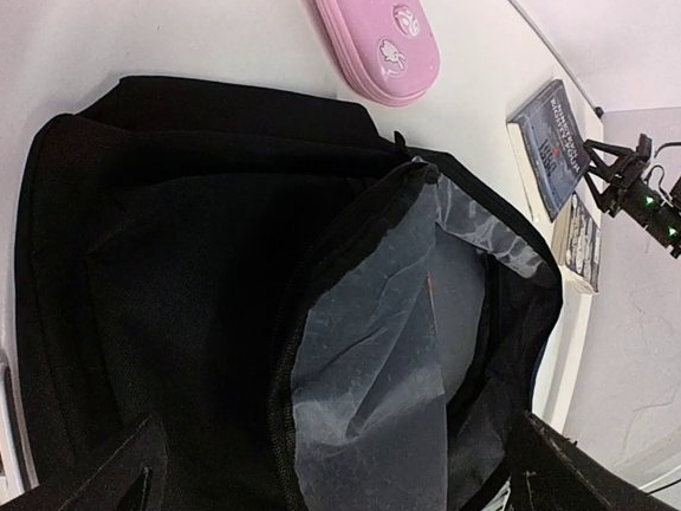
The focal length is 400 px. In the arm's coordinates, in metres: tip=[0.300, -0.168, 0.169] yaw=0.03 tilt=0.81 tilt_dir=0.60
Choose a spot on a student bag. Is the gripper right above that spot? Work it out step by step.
Student bag: pixel (186, 289)
Going straight down, the gripper lands at: (197, 344)
Gap right in the image ≈ -0.003 m
Gap up in the image ≈ 0.025 m
Image right, in the arm's axes = (cos(yaw), sin(yaw)) = (cos(0.03), sin(0.03)) = (1.000, 0.030)
Image up, in the arm's axes = (-sin(yaw), cos(yaw)) = (-0.030, 1.000)
Move = gap right * image right + gap up * image up = -0.003 * (1.000, 0.030) + 0.025 * (-0.030, 1.000) = (-0.004, 0.025) m
Target = tip + move = (0.300, -0.168) + (-0.004, 0.025) = (0.296, -0.143) m
Length of the move = sqrt((-0.004)^2 + 0.025^2) = 0.025 m
Lined up (within 0.02 m)? 0.025 >= 0.02, so no
